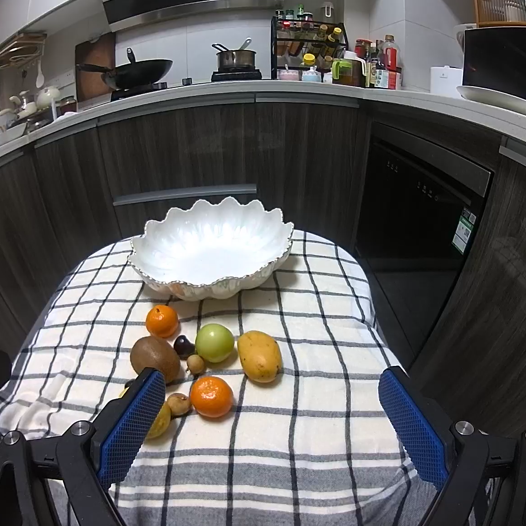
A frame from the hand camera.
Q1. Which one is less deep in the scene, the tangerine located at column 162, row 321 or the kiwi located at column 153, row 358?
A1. kiwi

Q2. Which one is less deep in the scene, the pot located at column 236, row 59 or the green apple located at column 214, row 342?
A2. green apple

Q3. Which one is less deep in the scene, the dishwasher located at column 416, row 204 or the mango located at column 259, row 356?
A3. mango

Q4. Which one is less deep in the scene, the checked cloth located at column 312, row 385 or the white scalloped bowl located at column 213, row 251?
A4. checked cloth

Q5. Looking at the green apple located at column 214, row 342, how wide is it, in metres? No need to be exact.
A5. 0.05

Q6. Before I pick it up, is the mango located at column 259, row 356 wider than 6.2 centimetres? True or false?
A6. false

